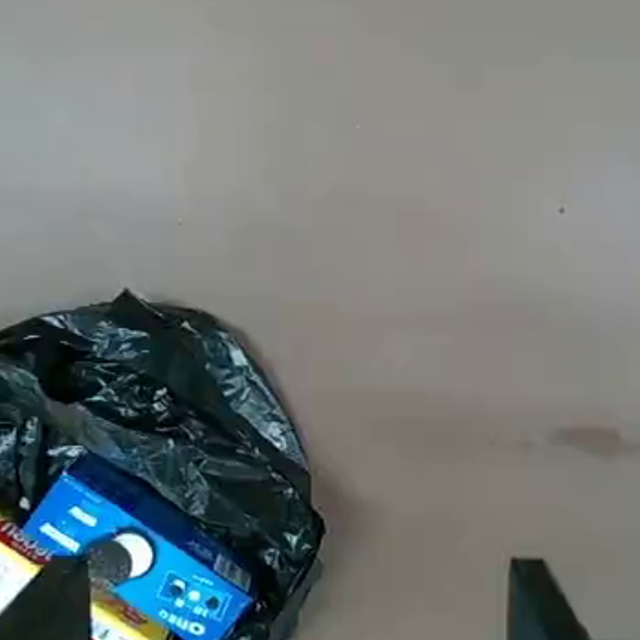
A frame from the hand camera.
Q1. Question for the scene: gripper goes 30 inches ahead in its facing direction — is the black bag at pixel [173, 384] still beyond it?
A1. Nope

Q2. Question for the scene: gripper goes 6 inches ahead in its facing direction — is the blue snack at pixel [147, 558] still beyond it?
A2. Yep

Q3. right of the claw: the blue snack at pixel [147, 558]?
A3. Nope

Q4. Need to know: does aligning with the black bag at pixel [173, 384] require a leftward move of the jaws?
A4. Yep

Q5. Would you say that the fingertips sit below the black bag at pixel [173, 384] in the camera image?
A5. Yep

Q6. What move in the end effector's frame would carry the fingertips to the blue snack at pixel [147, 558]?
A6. Left: 5.7 inches, down: 6.5 inches, forward: 14.4 inches

